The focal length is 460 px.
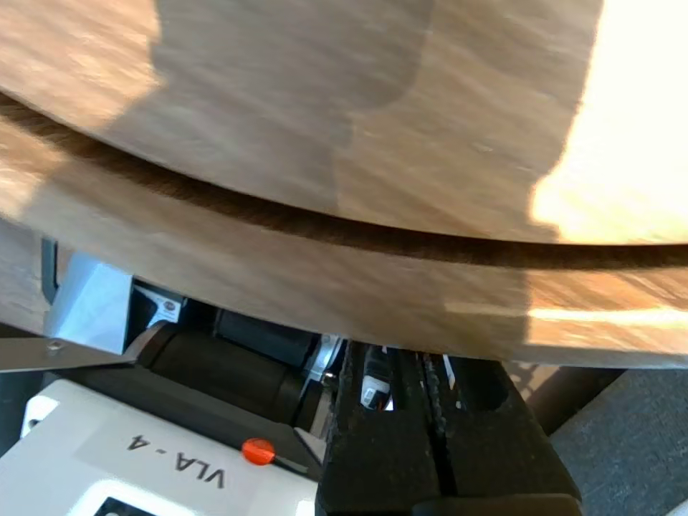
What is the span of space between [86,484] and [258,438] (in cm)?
11.2

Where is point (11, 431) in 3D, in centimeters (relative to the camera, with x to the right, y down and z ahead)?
(-23.2, 12.1, 31.3)

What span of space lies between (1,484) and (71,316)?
24.3 centimetres

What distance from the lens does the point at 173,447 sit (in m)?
0.294

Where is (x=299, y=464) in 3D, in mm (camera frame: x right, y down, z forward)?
(-31, 141, 313)

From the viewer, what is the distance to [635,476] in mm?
559

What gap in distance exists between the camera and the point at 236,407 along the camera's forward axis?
1.158ft

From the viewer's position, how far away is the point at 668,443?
1.784 ft

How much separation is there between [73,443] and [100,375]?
0.220 feet

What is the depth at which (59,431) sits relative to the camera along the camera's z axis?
271 millimetres

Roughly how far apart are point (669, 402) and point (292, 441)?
0.499 m

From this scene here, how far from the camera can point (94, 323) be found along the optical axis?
1.513 ft

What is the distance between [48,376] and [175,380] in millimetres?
103

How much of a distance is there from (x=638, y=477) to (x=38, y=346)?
0.648 m

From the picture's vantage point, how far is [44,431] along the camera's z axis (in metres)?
0.268

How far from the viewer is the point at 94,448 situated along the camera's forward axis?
271 millimetres

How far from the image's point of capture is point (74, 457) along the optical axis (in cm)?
26.1

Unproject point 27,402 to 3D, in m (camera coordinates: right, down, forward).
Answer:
(-0.219, 0.100, 0.312)
